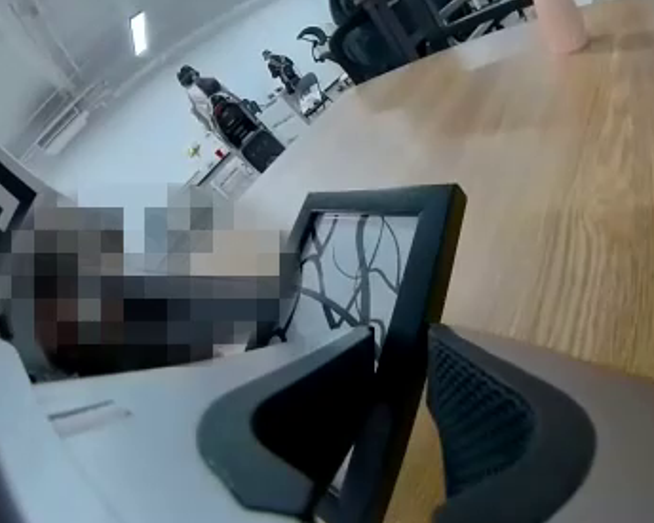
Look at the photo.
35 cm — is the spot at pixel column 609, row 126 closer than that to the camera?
yes
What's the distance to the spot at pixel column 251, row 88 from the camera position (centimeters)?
496.2 cm
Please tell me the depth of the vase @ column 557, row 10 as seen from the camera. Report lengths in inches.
6.9 in
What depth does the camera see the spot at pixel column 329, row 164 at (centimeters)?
50.7 cm
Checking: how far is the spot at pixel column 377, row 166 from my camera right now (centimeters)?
37.4 cm
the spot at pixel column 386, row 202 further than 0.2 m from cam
no
